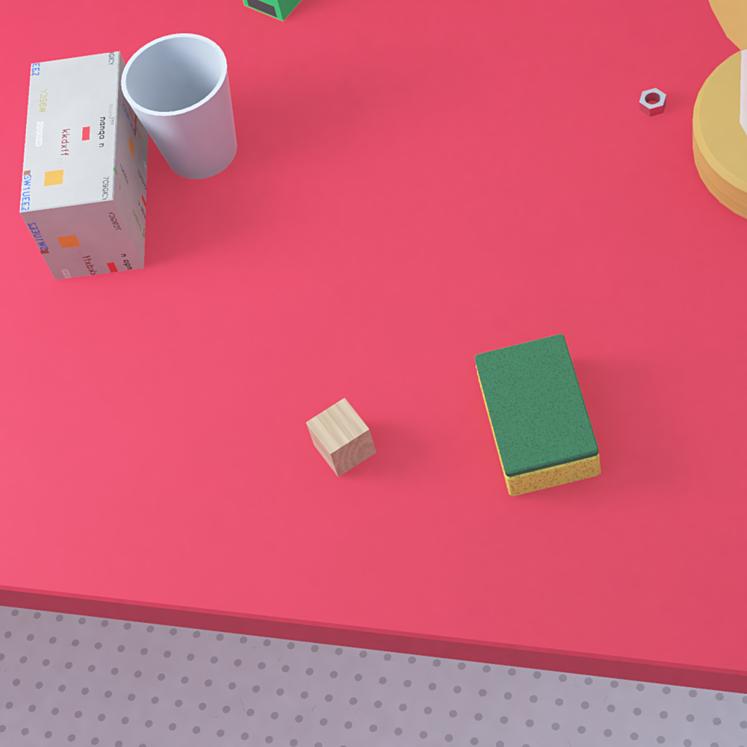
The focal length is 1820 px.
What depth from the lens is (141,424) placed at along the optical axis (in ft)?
3.785

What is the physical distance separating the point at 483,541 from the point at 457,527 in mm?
19

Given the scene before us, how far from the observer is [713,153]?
1.155 meters

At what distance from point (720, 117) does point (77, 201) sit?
1.367 feet

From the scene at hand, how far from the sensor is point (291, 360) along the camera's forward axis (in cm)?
116.2

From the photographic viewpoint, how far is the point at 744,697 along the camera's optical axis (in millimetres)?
1740

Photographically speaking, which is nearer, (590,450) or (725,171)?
(590,450)

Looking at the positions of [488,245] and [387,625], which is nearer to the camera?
[387,625]

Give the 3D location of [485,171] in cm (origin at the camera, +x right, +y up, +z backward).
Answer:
(7.6, 13.6, -122.0)

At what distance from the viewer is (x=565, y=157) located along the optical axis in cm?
121.6

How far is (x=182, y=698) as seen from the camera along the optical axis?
1.830 meters

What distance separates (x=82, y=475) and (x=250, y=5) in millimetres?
396

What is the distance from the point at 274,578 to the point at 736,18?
421 millimetres

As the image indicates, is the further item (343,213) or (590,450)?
(343,213)

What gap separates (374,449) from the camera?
1112mm

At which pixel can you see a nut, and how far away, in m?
(652,96), 1.227 m

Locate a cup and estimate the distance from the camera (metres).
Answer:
[181,86], 1.251 metres

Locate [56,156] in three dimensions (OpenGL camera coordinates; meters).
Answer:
(-0.207, 0.142, -1.184)

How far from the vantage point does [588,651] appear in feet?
3.360
